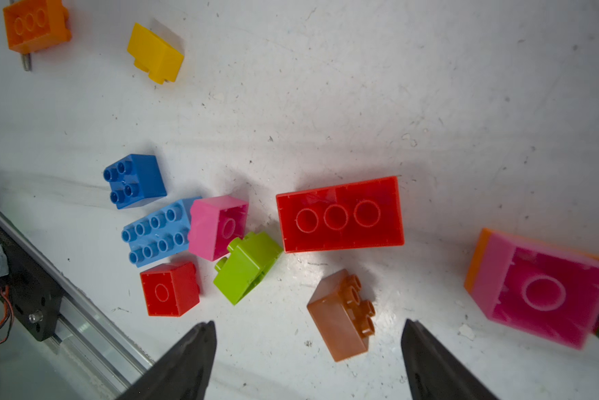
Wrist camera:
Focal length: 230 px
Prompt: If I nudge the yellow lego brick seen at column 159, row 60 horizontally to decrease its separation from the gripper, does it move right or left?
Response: Right

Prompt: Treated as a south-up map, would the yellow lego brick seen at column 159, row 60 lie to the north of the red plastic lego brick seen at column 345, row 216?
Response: No

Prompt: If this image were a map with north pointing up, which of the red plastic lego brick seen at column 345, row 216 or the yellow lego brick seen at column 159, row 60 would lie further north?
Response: The yellow lego brick

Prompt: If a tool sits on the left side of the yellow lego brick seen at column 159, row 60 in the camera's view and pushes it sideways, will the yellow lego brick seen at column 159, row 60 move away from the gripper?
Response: No

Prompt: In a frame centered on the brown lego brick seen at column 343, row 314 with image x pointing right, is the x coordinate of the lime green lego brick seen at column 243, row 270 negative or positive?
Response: Negative

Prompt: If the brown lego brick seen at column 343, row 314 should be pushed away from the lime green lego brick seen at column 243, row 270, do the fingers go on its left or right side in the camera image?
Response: Left

